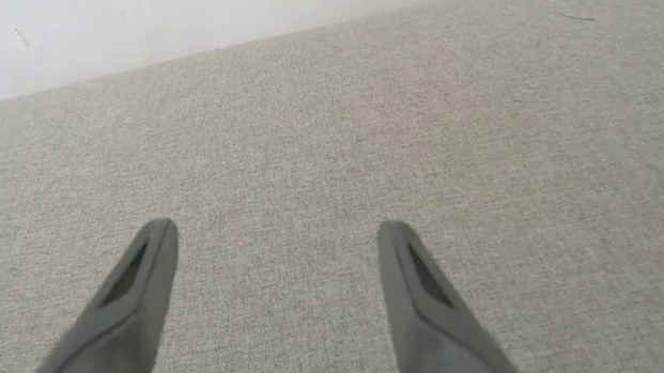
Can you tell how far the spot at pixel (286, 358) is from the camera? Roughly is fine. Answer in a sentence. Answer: I'd estimate 195 mm.
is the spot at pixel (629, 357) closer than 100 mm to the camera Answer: Nope
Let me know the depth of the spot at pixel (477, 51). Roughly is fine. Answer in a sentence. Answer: The camera is 330 mm from the spot at pixel (477, 51).
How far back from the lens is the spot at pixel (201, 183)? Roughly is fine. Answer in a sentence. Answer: It's roughly 268 mm from the lens.
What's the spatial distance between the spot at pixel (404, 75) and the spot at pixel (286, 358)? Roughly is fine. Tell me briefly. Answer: Somewhere around 190 mm.
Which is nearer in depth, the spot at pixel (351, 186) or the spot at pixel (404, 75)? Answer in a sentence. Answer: It looks like the spot at pixel (351, 186) is nearer.
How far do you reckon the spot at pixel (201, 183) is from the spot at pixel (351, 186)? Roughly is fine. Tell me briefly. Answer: Close to 78 mm.
